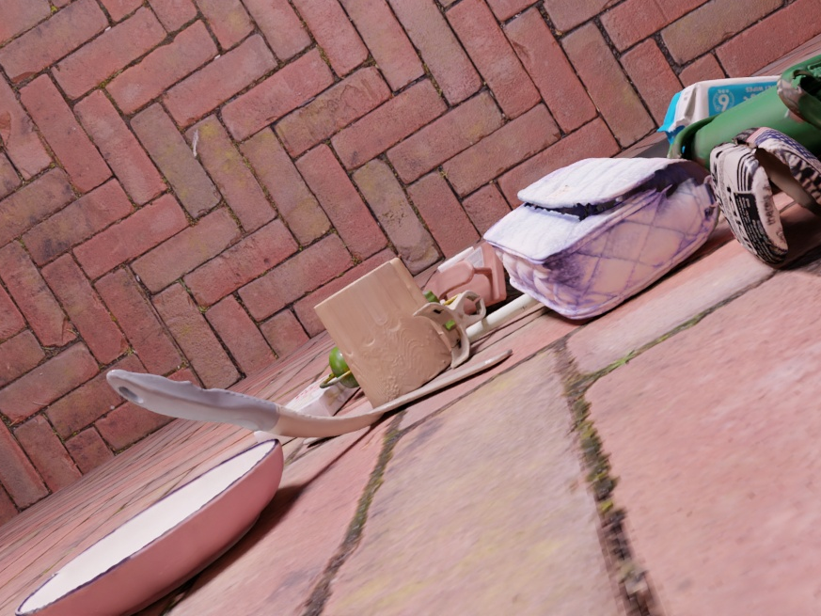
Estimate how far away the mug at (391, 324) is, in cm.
77.1
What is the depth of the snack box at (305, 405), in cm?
92.8
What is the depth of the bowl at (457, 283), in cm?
104.5
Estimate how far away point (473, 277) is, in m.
0.890
